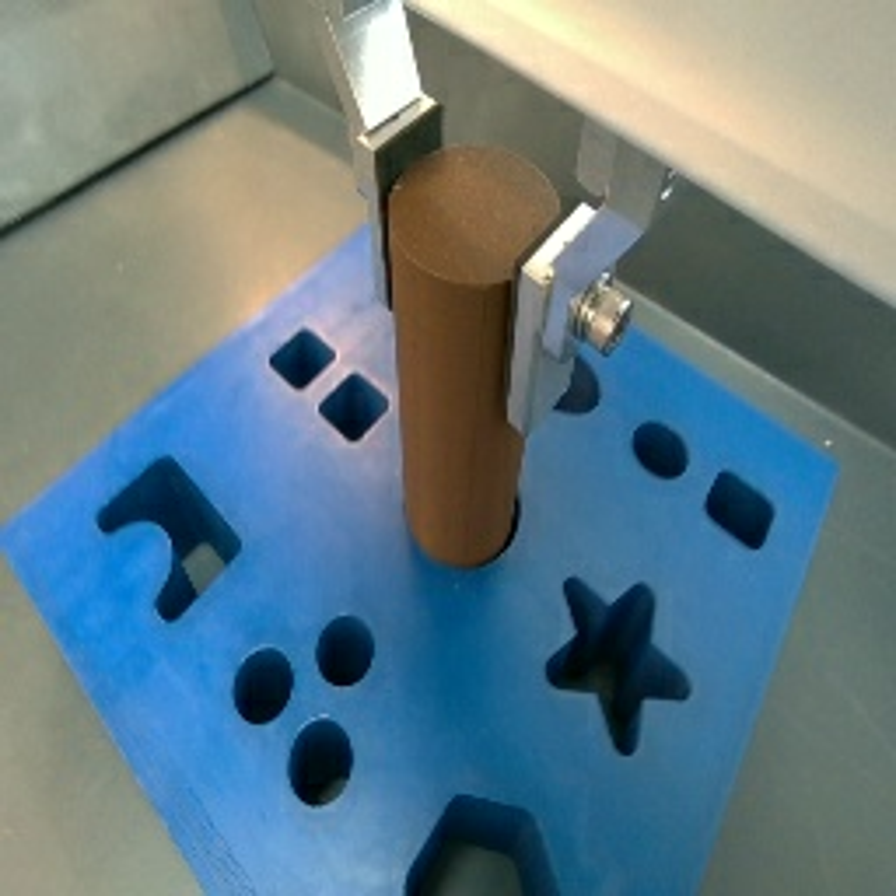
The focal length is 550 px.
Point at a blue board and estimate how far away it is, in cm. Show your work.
Position in the image: (236, 579)
Edges: (54, 484), (749, 722)
Size in pixels = sqrt((749 - 54)**2 + (722 - 484)**2) = 735 px
Physical size ~ 25.1 cm
Depth = focal length * physical size / size in pixels = 550 * 25.1 / 735 = 18.8 cm
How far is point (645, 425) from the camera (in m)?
0.228
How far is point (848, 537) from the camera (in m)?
0.262
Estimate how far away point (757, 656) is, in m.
0.179
